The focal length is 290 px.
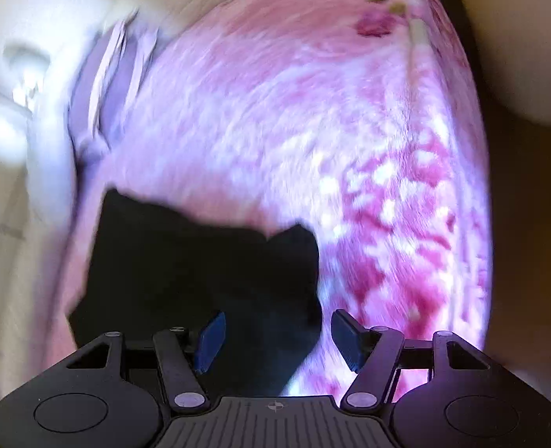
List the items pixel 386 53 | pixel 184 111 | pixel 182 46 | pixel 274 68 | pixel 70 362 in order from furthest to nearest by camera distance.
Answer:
pixel 182 46
pixel 184 111
pixel 274 68
pixel 386 53
pixel 70 362

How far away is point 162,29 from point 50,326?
978 millimetres

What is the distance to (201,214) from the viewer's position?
1.099ft

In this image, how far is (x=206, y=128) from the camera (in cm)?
40.6

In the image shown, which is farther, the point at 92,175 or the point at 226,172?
the point at 92,175

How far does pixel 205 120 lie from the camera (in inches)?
16.60

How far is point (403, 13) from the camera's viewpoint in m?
0.243

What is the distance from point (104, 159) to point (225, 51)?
48.9 centimetres

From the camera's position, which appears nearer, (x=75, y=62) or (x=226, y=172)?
(x=226, y=172)

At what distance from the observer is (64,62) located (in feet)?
2.103

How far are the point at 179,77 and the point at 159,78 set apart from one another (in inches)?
5.85

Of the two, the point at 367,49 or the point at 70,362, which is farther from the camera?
the point at 367,49

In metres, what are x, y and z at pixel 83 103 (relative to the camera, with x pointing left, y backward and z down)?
(0.549, -0.660, -0.360)

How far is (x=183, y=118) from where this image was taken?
1.575 feet

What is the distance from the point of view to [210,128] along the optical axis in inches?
15.72

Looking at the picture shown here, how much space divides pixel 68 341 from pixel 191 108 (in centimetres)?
61.2

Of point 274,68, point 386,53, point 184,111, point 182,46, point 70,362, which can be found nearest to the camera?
point 70,362

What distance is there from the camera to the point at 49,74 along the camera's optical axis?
0.646 metres

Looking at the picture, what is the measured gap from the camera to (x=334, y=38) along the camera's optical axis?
0.297 meters

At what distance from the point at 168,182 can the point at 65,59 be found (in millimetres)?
721

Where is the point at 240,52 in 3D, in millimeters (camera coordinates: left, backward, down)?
(58, -442, -298)

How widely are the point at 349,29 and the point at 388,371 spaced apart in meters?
0.353

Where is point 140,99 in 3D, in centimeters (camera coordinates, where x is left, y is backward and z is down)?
(39.0, -73.5, -37.0)
